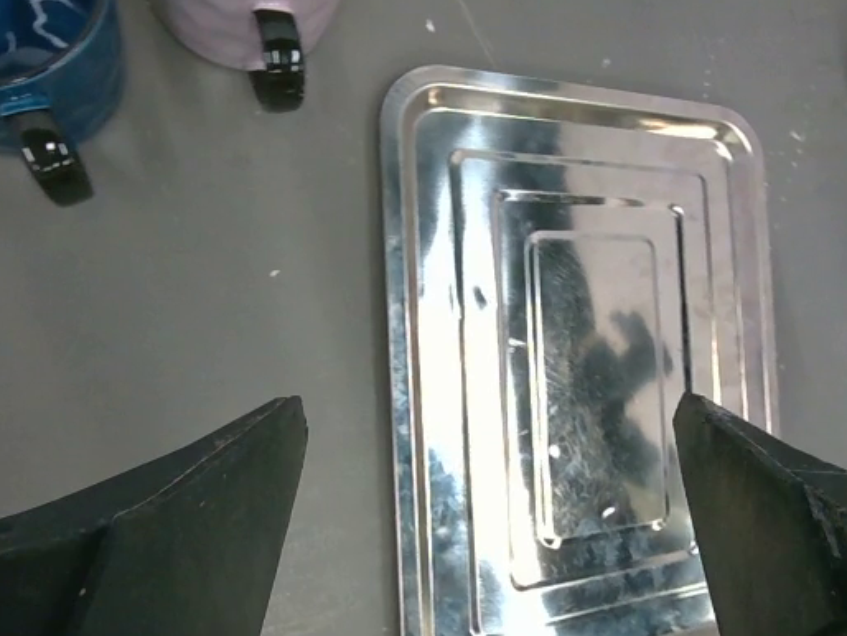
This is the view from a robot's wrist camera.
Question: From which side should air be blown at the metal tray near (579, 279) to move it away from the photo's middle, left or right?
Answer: left

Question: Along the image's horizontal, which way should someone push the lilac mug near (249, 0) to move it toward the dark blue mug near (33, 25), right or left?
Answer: left

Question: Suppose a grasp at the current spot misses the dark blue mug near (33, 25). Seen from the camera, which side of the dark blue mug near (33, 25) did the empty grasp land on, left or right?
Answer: right

